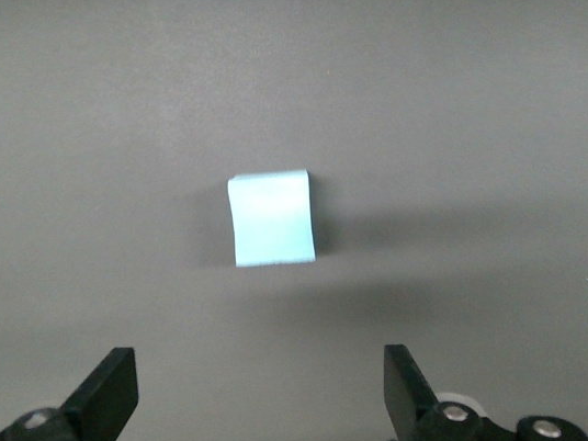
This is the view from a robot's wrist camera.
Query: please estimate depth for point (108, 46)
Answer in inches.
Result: 13.3 in.
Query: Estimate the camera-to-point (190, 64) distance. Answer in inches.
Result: 13.4 in.
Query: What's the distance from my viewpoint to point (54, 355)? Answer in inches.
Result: 15.0 in.
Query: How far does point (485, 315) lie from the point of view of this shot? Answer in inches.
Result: 14.7 in.
